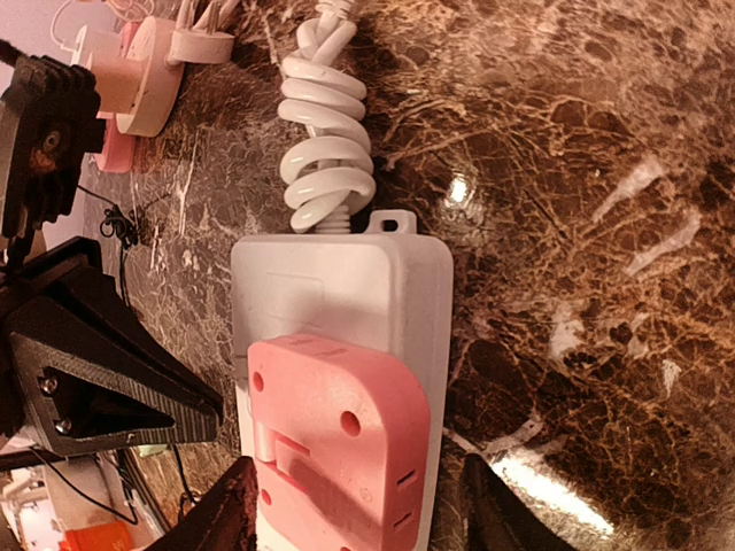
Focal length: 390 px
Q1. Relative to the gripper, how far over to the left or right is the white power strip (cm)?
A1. Right by 0.4 cm

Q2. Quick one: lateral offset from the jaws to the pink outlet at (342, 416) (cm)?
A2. Left by 0.3 cm

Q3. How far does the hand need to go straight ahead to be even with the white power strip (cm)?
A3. 2.3 cm

